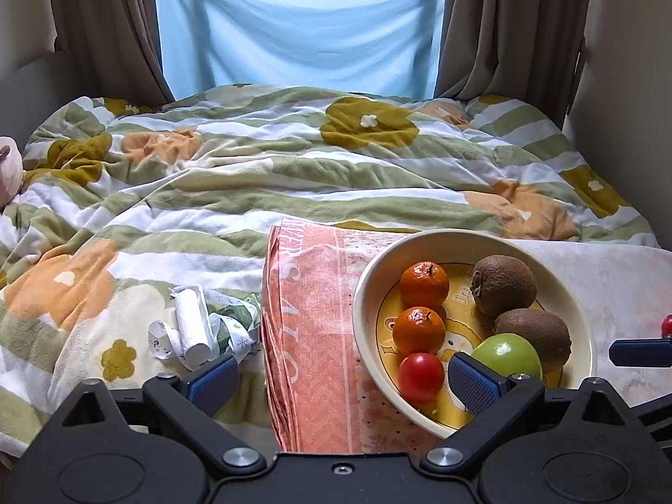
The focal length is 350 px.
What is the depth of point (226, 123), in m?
0.856
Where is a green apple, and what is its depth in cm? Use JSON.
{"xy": [506, 354], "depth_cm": 19.4}
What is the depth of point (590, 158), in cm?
108.2
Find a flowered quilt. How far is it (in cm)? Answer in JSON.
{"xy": [133, 203], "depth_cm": 68.4}
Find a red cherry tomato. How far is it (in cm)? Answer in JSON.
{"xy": [421, 377], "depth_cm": 20.7}
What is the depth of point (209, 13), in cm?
100.1
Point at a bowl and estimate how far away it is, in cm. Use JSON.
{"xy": [455, 249], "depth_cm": 30.5}
